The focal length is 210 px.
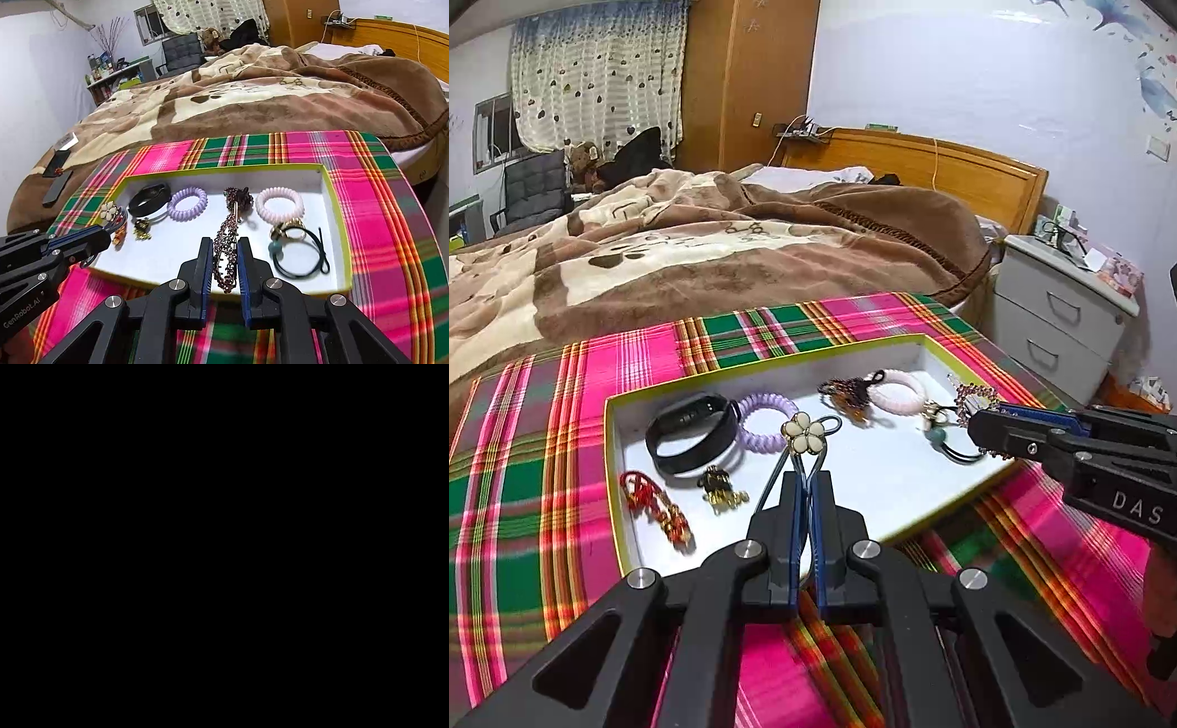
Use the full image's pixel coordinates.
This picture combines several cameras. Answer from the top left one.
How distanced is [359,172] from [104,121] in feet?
3.322

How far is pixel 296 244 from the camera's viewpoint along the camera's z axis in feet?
0.621

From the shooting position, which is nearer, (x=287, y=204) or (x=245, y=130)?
(x=287, y=204)

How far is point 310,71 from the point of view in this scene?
862 mm

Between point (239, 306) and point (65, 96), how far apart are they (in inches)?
92.07

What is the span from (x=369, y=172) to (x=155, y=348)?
0.307m

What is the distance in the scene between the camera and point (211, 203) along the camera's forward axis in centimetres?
25.6

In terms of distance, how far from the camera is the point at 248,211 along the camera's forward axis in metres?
0.234

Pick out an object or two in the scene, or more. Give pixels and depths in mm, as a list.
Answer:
- plaid-covered bench [393,221]: 175 mm
- yellow-rimmed white tray [332,197]: 193 mm
- purple beaded hair clip [225,245]: 124 mm

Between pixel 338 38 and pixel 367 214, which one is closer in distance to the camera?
pixel 367 214

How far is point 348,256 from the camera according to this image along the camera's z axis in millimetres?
135

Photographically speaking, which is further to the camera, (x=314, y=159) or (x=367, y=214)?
(x=314, y=159)

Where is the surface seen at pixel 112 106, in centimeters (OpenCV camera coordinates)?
(-67.3, -46.7, 107.0)

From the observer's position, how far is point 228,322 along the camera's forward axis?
0.475 ft

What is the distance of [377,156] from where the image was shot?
0.262m

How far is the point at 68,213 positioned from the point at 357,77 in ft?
3.359

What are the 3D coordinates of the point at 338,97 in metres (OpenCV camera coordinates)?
(0.387, -0.292, 0.590)

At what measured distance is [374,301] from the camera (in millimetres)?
123
